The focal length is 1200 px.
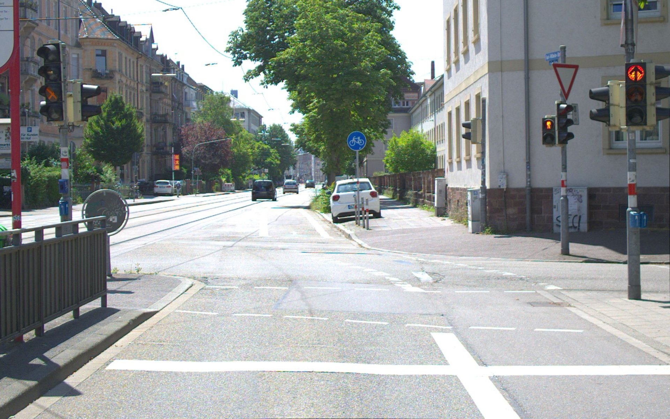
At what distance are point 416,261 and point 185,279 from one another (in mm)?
6605

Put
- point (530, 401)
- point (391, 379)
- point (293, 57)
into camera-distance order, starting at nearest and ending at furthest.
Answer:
point (530, 401)
point (391, 379)
point (293, 57)

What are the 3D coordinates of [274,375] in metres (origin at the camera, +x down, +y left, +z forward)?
(1.34, 0.46, 9.46)

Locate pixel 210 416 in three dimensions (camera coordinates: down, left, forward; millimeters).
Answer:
(1362, 795, 7779)

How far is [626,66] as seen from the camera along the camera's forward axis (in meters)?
27.7

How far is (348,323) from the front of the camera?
1307 cm

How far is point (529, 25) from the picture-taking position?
28495mm

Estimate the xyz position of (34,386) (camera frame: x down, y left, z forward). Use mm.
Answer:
(1253, 2075, 8325)

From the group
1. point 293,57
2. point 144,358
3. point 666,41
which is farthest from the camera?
point 293,57

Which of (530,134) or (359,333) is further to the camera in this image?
(530,134)

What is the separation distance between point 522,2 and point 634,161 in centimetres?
460

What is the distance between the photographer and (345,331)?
1237cm

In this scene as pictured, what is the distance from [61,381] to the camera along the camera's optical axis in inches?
342

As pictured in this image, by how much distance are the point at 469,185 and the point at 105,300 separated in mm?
24540

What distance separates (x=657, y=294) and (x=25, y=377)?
10.3 m

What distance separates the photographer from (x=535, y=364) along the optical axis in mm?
10236

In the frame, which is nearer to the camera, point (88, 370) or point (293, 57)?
point (88, 370)

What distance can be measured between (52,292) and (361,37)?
1890 inches

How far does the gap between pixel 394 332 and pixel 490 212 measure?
1710 centimetres

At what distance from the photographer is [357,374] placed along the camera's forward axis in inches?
379

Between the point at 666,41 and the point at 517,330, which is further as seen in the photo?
the point at 666,41

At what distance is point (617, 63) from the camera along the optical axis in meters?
27.8

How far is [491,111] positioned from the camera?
1237 inches
